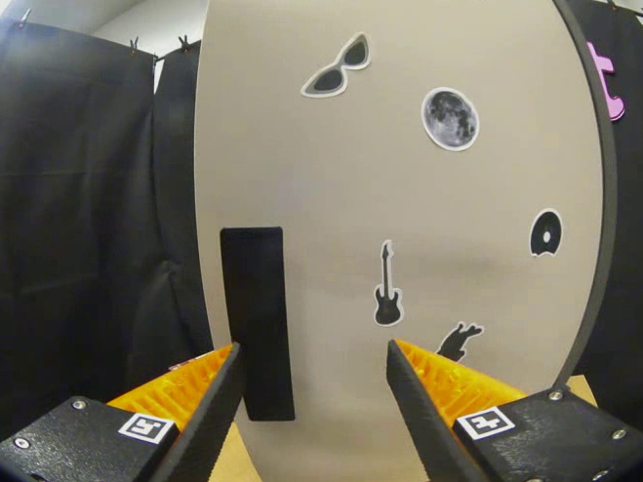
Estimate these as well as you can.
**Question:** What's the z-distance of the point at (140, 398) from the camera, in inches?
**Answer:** I'd say 3.6 inches.

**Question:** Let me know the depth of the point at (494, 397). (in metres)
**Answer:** Estimated at 0.089 metres.

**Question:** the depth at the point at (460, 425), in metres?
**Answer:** Roughly 0.074 metres from the viewpoint.

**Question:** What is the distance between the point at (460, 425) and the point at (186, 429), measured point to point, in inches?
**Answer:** 3.3 inches

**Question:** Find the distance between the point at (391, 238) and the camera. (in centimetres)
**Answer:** Roughly 17.1 centimetres.

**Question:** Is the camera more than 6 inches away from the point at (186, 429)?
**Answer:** No

